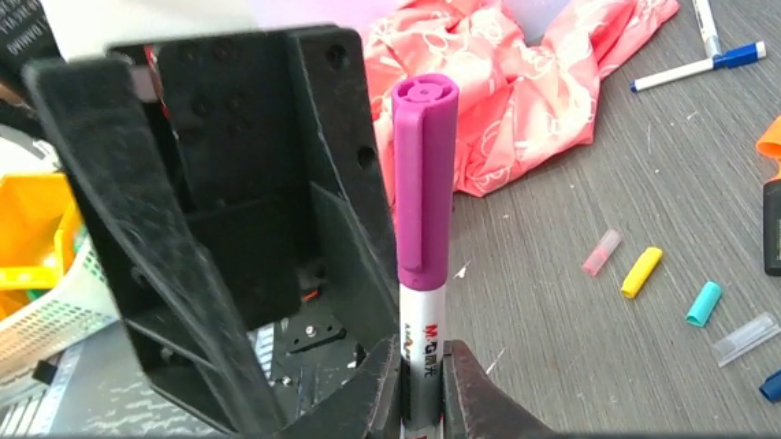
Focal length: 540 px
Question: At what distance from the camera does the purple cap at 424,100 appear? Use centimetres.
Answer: The depth is 9.4cm.

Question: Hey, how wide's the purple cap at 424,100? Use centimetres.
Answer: 1.1cm, roughly.

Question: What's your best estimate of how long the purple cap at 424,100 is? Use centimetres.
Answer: Maybe 4.3cm.

